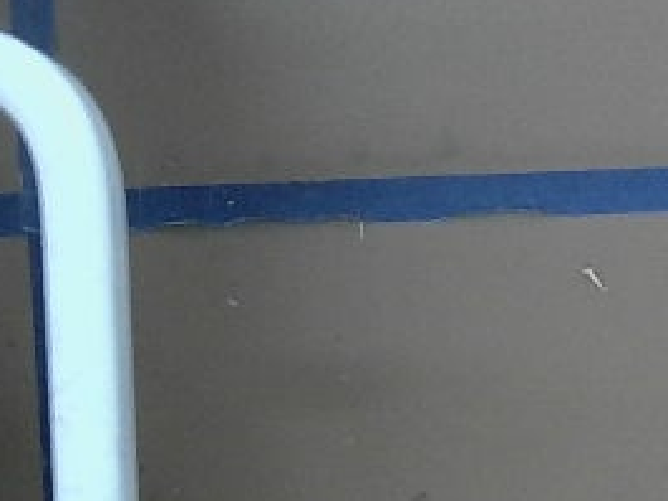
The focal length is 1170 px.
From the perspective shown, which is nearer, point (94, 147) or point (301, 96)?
point (94, 147)

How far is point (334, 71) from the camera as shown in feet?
0.848

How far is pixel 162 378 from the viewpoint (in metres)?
0.265

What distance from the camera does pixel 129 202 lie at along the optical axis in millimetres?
264

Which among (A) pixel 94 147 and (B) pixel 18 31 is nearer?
(A) pixel 94 147

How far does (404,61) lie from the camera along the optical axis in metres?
0.257

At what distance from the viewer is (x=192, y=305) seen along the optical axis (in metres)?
0.264

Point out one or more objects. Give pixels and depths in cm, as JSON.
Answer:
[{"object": "handle", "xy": [99, 497], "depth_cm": 12.5}]

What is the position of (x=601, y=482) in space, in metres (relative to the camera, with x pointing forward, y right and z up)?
(0.258, 0.059, -0.051)

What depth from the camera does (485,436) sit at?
0.852ft

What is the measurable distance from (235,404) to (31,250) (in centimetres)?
5.8

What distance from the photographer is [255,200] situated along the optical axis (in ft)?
0.858

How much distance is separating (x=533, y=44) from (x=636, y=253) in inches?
2.00

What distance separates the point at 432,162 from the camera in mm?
258

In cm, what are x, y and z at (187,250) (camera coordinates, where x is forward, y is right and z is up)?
(26.3, -3.3, 0.0)

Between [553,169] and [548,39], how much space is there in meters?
0.028
